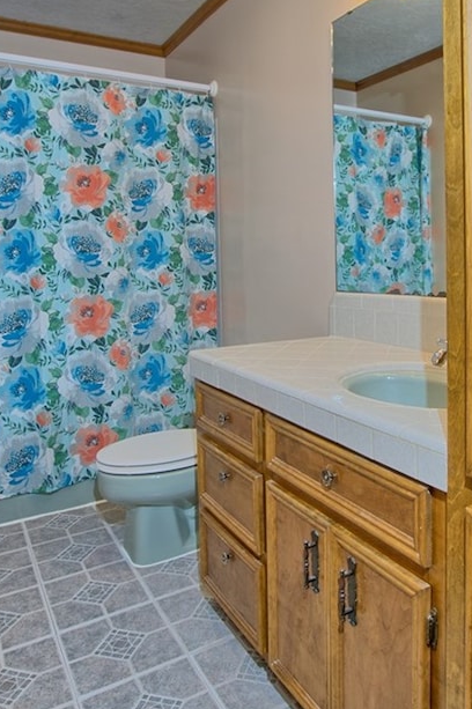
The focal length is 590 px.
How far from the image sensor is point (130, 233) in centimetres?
272

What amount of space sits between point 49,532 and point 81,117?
1803mm

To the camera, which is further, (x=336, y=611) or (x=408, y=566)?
(x=336, y=611)

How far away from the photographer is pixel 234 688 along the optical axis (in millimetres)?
1619

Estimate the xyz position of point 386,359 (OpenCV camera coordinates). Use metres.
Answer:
(0.43, 0.01, 1.66)

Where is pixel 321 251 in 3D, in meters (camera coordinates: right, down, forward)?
(0.31, -0.37, 2.13)

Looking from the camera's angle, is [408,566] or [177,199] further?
[177,199]

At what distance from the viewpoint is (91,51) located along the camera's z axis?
10.1 feet

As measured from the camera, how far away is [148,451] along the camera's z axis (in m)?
2.29

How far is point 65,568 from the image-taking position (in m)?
2.28

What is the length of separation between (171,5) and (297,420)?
2.29 meters

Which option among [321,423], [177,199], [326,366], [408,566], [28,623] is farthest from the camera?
[177,199]

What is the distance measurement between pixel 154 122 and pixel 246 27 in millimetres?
581

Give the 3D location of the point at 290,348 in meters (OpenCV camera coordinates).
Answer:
(0.18, -0.02, 1.88)

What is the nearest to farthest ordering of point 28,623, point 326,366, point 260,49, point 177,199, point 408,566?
point 408,566 → point 326,366 → point 28,623 → point 260,49 → point 177,199

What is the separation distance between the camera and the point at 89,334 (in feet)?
8.82

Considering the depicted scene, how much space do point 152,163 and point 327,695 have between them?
7.40 feet

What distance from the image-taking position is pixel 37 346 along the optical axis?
2.59m

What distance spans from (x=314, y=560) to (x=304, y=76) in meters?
1.66

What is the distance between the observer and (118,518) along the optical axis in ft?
8.83

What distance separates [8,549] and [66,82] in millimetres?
1968

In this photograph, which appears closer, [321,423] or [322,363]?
[321,423]

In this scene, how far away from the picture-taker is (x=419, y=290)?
1.77 meters
